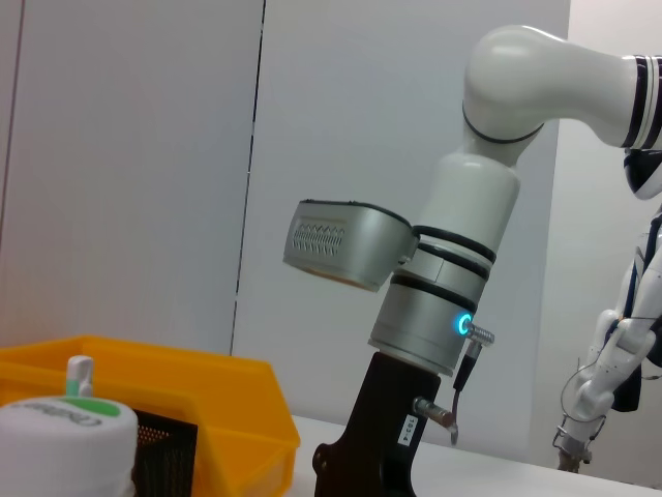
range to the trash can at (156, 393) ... 39.8 cm.
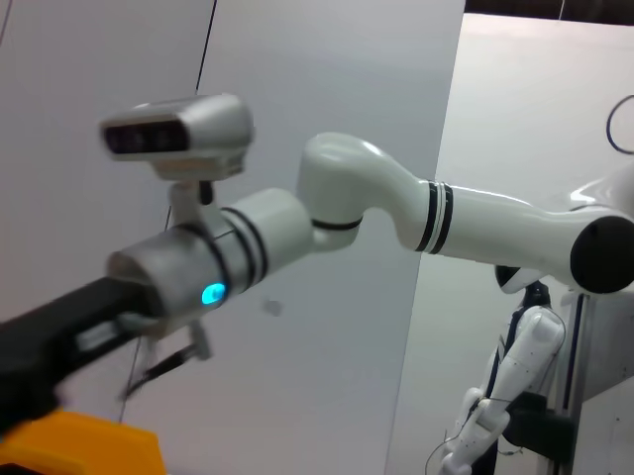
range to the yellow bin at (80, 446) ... 57.7 cm.
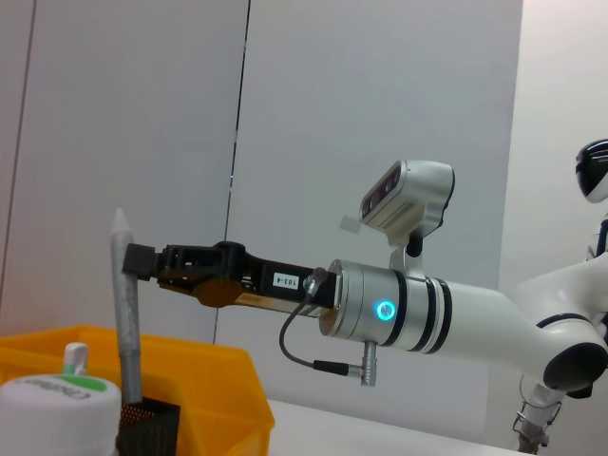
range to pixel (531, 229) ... 241.0 cm.
